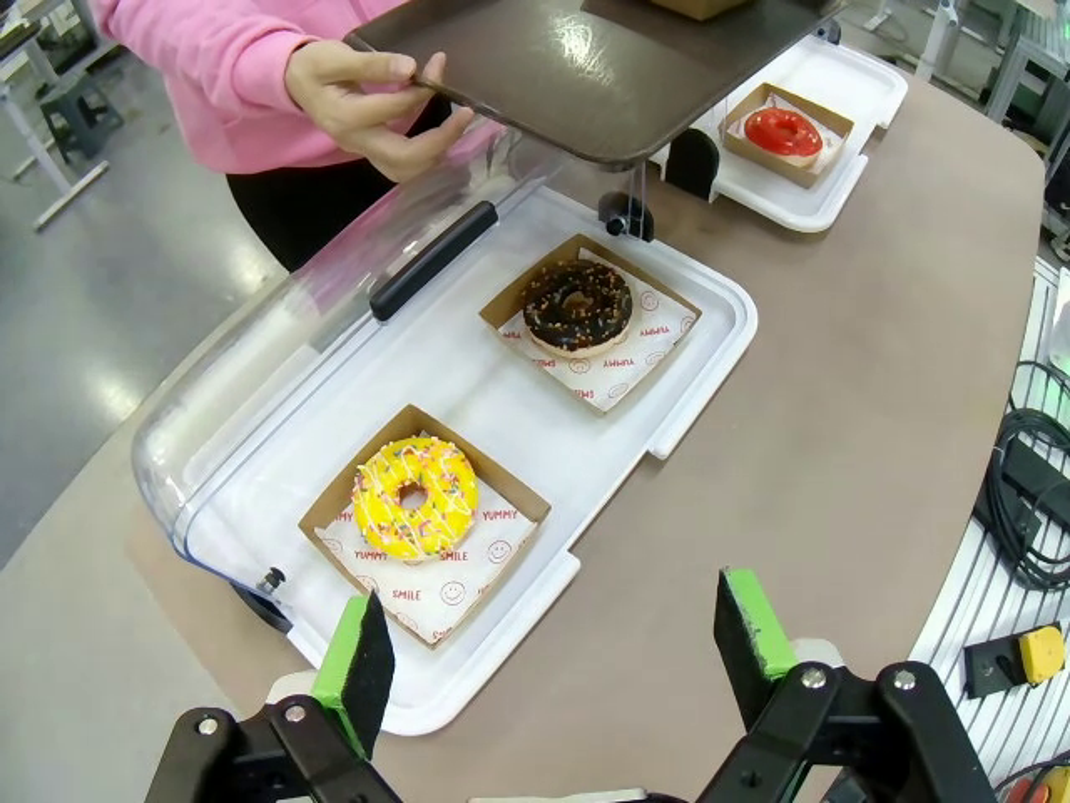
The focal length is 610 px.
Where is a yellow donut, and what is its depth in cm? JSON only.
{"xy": [432, 467], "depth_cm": 43.3}
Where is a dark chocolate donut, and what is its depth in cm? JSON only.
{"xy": [577, 301], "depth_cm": 50.5}
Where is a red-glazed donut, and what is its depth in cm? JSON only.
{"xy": [781, 132], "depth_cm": 59.3}
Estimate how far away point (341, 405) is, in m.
0.504
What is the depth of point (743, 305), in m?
0.499
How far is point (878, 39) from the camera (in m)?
2.341
